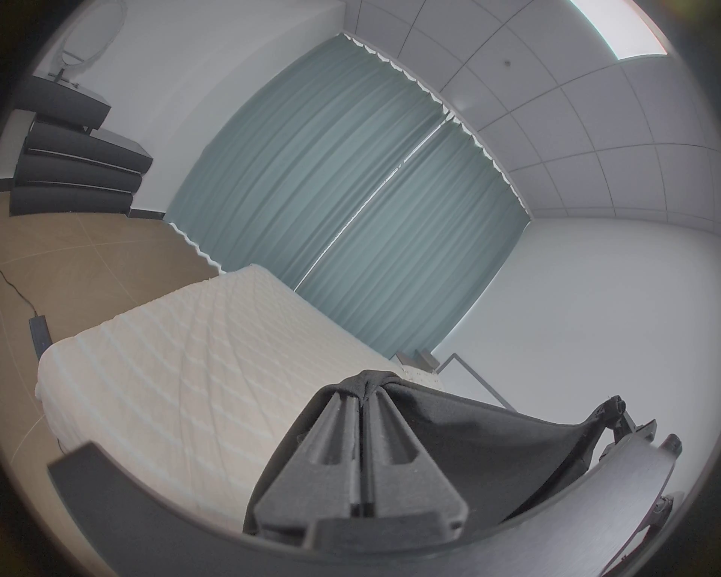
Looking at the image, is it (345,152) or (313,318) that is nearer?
(313,318)

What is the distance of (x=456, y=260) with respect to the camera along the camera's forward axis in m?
1.973

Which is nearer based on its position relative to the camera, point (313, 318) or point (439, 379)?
point (313, 318)

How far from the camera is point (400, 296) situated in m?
1.979

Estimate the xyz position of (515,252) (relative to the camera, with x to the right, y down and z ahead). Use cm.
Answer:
(193.9, -44.7, 200.7)

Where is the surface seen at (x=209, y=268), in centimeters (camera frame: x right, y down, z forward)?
(-146.6, -18.8, 160.2)

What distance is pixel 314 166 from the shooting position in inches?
61.94

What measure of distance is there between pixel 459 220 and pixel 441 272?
1.925ft

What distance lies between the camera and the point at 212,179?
4.739 ft

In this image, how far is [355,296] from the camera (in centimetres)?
190.8

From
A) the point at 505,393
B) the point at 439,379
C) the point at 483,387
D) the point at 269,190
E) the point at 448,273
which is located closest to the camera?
the point at 505,393

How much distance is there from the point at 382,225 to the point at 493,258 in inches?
56.09

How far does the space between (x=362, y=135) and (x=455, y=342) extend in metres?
2.338

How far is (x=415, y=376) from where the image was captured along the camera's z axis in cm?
160.6

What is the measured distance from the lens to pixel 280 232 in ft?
5.513

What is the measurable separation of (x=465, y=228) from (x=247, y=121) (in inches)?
97.18

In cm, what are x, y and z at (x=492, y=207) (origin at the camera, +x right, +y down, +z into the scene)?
(153.4, -93.0, 189.2)

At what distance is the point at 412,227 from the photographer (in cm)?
182.5

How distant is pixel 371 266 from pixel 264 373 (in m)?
1.426

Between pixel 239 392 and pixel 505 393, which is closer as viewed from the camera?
pixel 239 392

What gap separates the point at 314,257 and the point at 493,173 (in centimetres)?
225.8

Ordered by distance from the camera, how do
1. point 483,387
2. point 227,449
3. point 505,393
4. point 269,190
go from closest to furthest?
point 227,449 → point 505,393 → point 483,387 → point 269,190

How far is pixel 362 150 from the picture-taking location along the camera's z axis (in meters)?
1.590
